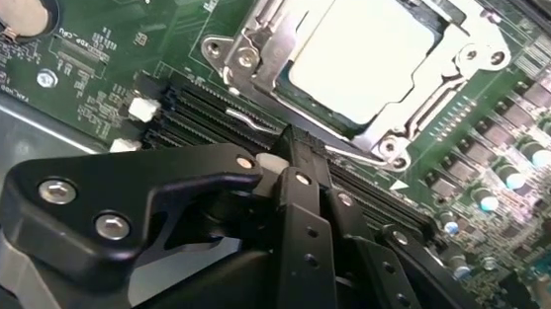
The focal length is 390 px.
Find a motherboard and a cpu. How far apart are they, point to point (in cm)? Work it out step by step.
Motherboard: pixel (115, 27), depth ≈ 14.8 cm
Cpu: pixel (356, 50), depth ≈ 14.4 cm
Gap across the image ≈ 9.1 cm
Depth gap = 14.8 − 14.4 = 0.4 cm
Straight-line distance = √(gap across the image² + depth gap²) = √(9.1² + 0.4²) = 9.1 cm
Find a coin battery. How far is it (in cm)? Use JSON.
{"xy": [18, 4], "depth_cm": 13.9}
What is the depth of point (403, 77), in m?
0.150
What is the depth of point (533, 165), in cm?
17.6
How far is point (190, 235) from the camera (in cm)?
10.9
